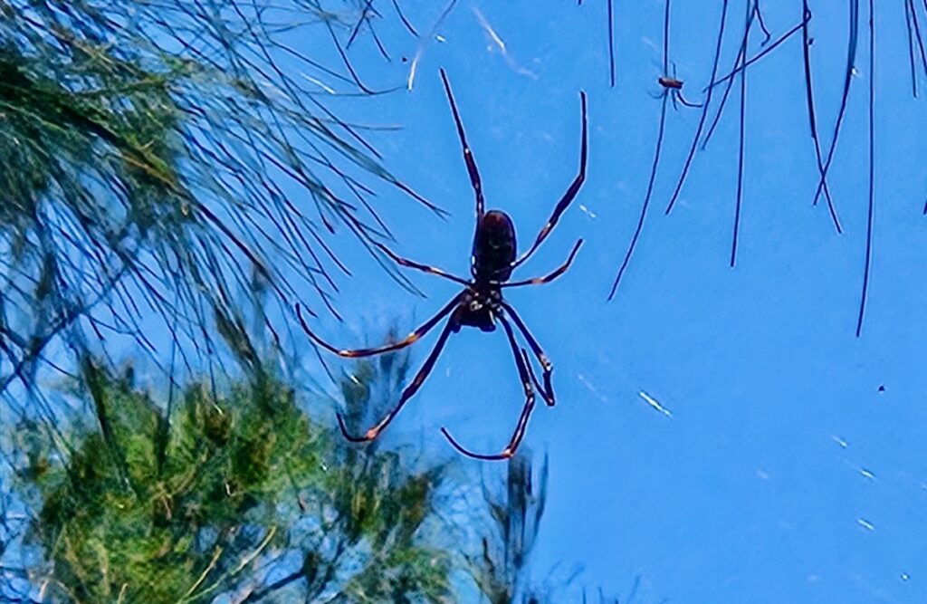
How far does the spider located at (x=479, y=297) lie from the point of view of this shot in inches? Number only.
26.0
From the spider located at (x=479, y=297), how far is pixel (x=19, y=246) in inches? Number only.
6.2
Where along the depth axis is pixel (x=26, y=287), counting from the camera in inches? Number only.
27.3
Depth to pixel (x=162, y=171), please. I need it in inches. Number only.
26.1
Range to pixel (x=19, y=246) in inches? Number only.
26.9
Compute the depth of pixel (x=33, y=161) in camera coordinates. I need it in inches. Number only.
26.7
